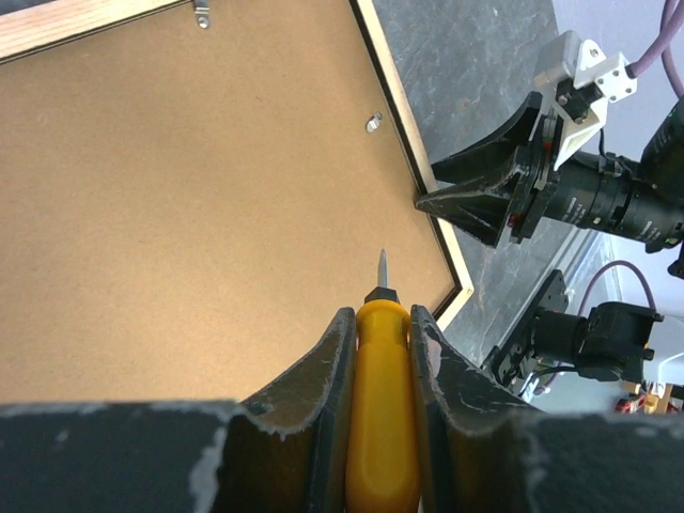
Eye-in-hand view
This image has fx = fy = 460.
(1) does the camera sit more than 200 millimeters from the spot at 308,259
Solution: yes
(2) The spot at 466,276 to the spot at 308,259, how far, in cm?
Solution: 19.5 centimeters
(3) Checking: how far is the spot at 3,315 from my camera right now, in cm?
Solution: 23.1 centimeters
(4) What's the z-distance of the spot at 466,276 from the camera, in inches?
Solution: 18.1 inches
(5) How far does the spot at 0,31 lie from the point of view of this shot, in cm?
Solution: 21.7 centimeters
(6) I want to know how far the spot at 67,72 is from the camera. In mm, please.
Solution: 238 millimeters
